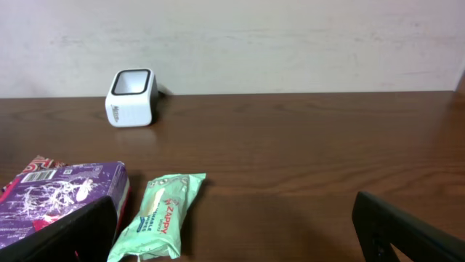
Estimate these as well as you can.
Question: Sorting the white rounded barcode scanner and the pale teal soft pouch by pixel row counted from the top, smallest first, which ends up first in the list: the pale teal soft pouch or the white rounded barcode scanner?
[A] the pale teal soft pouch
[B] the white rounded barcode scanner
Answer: [B] the white rounded barcode scanner

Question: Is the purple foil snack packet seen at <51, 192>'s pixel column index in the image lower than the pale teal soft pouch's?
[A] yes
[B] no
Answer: [A] yes

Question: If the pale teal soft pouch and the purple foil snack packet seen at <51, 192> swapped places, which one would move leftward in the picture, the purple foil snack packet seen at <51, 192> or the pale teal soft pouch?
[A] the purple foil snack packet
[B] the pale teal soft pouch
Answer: [B] the pale teal soft pouch

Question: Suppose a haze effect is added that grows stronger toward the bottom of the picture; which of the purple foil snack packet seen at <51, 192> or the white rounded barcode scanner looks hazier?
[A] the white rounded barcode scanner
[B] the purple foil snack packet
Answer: [B] the purple foil snack packet

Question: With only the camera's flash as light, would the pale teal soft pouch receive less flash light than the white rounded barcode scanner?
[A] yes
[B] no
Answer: [B] no

